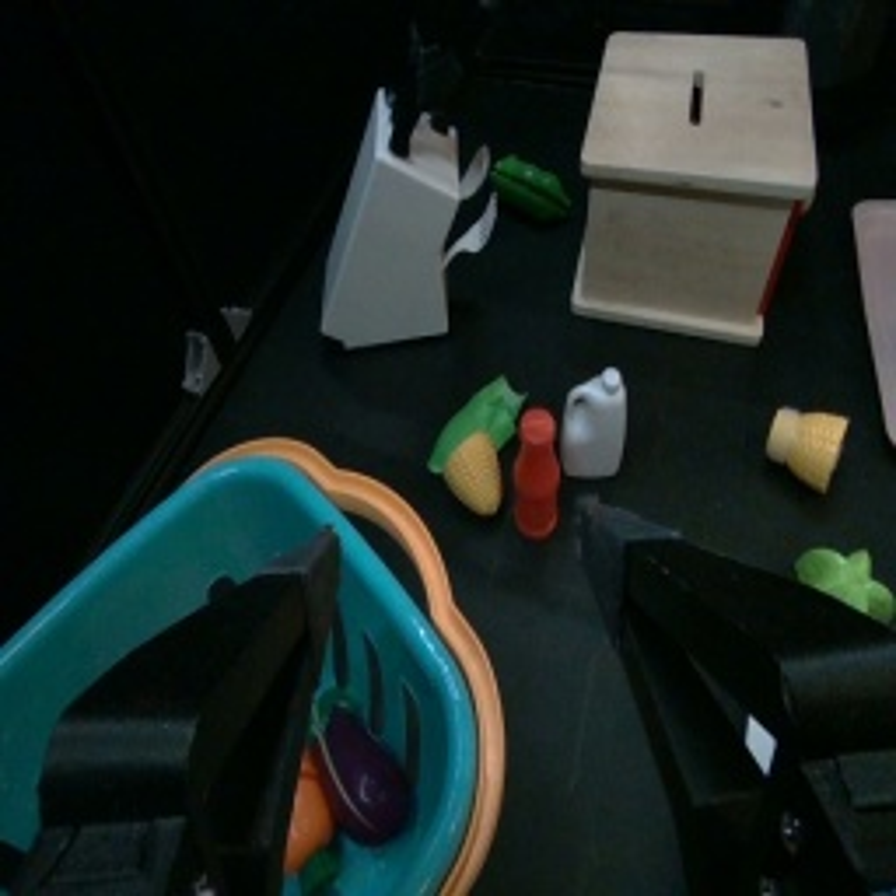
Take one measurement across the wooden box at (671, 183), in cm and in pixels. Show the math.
True size ≈ 13.1 cm
Opposite edges: (587, 178), (811, 193)
Size in the image = √((811 - 587)² + (193 - 178)²) = 225 px
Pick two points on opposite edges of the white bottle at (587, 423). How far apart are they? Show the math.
True size ≈ 3.4 cm
Opposite edges: (565, 423), (624, 423)
Size in the image = 624 - 565 = 59 px
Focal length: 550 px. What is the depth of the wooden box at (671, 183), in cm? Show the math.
Depth = focal length × true size / size in the image = 550 × 13.1 / 225 = 32.0 cm
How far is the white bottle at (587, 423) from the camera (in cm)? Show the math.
Depth = focal length × true size / size in the image = 550 × 3.4 / 59 = 31.7 cm
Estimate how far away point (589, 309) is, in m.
0.410
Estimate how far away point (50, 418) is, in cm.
29.0
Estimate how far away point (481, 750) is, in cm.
16.4
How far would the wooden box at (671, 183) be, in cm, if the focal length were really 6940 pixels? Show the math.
Depth = focal length × true size / size in the image = 6940 × 13.1 / 225 = 404.1 cm
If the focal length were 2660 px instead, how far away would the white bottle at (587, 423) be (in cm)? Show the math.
Depth = focal length × true size / size in the image = 2660 × 3.4 / 59 = 153.3 cm
